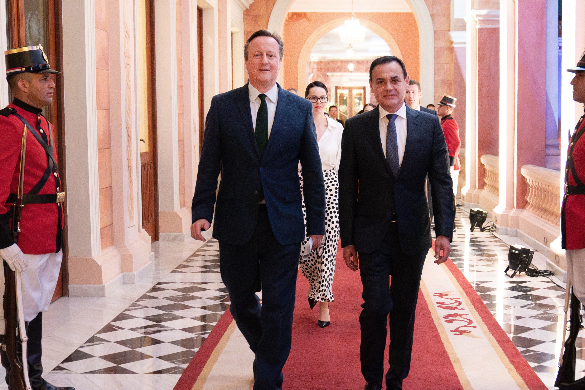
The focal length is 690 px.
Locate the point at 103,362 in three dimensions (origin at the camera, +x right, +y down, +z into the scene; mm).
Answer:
(-1183, 1047, 4359)

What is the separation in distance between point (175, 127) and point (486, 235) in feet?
15.1

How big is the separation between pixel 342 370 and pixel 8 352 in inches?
72.4

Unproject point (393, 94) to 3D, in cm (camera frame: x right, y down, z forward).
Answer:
(48, -48, 328)

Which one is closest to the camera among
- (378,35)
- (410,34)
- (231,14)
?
(231,14)

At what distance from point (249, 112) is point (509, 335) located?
2705 millimetres

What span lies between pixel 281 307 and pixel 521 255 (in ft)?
13.8

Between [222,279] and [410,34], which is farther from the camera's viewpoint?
[410,34]

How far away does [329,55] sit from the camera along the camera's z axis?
120 feet

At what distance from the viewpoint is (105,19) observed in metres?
6.48

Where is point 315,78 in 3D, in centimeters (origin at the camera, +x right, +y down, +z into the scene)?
(129, -647, 3806)

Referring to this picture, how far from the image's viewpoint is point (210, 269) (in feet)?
24.4

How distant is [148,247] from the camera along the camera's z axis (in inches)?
282

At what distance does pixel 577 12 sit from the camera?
21.0 ft

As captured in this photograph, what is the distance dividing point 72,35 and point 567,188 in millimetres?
4289

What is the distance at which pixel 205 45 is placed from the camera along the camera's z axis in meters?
11.7

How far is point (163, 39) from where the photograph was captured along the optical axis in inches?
356

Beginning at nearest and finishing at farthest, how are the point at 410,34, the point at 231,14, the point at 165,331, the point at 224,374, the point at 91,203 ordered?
1. the point at 224,374
2. the point at 165,331
3. the point at 91,203
4. the point at 231,14
5. the point at 410,34

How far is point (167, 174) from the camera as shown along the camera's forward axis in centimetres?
935

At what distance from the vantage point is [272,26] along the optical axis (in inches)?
636

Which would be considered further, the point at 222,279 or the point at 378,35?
the point at 378,35

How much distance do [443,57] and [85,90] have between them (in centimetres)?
1184
